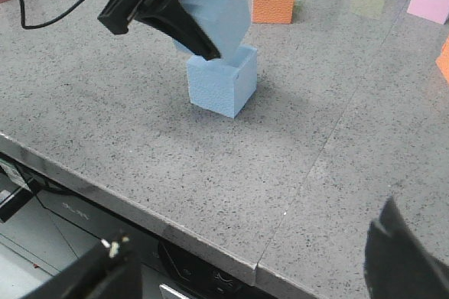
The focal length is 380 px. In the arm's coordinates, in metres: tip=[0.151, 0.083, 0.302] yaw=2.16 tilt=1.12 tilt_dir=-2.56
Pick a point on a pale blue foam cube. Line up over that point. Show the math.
Pale blue foam cube: at (215, 8)
Spot straight below the gripper: below the picture
Gap right in the picture ≈ -0.025 m
Gap up in the picture ≈ 0.268 m
Picture right, in the arm's axes = (cos(yaw), sin(yaw)) = (cos(2.16), sin(2.16)) = (-0.556, 0.831)
Picture up, in the arm's axes = (-sin(yaw), cos(yaw)) = (-0.831, -0.556)
Move = gap right * picture right + gap up * picture up = -0.025 * (-0.556, 0.831) + 0.268 * (-0.831, -0.556) = (-0.209, -0.170) m
Goal = tip + move = (0.151, 0.083) + (-0.209, -0.170) = (-0.058, -0.087) m
Distance to move = sqrt((-0.209)^2 + (-0.170)^2) = 0.269 m
Lined up already (within 0.02 m)? 0.269 >= 0.02, so no
